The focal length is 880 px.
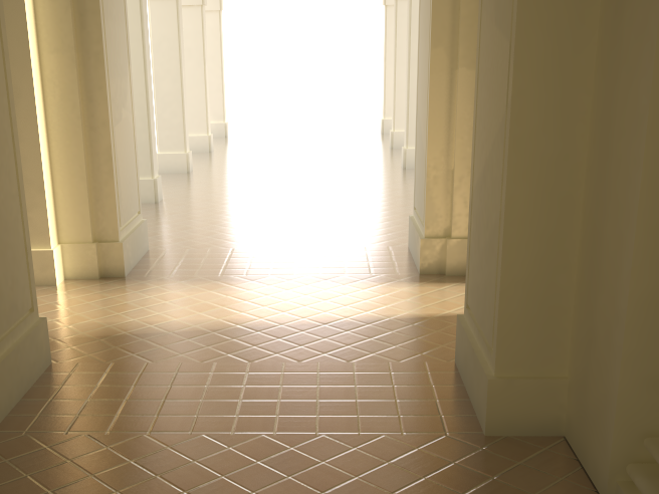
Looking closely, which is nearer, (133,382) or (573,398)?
(573,398)

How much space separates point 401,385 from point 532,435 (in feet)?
4.14

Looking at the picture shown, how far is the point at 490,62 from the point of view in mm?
6343

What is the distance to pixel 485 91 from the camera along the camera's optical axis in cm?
652

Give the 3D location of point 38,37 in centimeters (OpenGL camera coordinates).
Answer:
(-321, 230, -980)

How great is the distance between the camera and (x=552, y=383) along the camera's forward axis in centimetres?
598

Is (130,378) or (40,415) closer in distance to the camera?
(40,415)

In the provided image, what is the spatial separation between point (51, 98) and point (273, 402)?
513cm

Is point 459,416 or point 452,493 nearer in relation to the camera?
point 452,493

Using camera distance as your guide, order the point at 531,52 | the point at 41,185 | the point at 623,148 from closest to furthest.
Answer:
the point at 623,148, the point at 531,52, the point at 41,185

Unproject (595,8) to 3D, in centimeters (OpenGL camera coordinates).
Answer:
(156, 139, -552)

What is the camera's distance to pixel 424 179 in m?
10.5

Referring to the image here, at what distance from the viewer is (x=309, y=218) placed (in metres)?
14.0

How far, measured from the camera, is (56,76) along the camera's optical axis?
9.89 meters

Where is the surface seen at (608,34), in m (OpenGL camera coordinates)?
(1.59, 1.20, -5.34)

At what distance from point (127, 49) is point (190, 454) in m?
6.78

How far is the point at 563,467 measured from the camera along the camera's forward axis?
5.60m

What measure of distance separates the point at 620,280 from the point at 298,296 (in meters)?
4.96

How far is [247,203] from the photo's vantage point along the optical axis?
1538 cm

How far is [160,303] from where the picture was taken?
9.31 metres

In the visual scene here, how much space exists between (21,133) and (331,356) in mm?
4575

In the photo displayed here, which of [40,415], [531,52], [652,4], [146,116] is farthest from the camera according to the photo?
[146,116]

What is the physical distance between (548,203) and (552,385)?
4.02 feet
